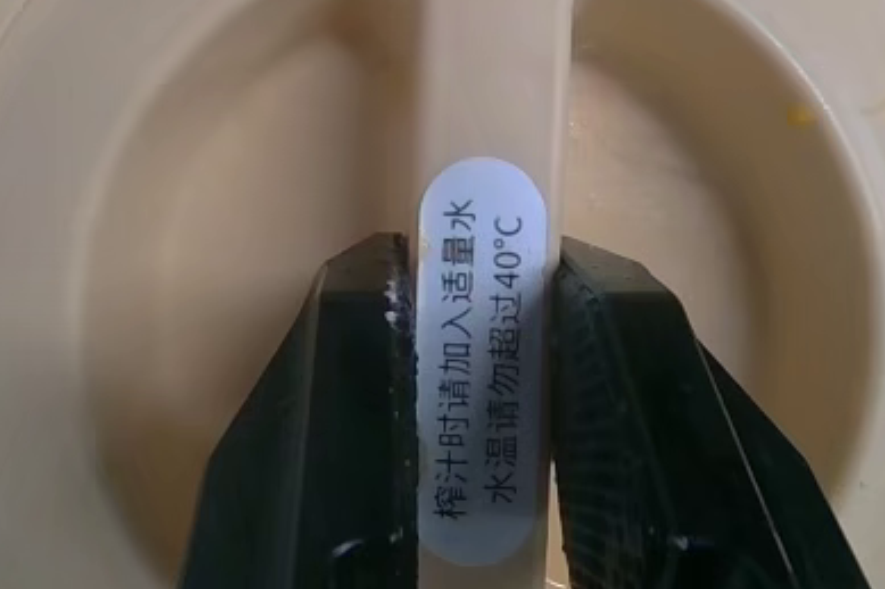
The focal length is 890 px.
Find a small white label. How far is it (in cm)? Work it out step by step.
Position in the image: (474, 355)
Edges: (482, 158), (482, 565)
Apparent size = 565 − 158 = 407 px
Real size ≈ 4.2 cm
Depth = focal length × real size / apparent size = 890 × 4.2 / 407 = 9.2 cm
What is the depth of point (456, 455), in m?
0.088
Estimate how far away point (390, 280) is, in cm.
8.6
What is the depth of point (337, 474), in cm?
6.4
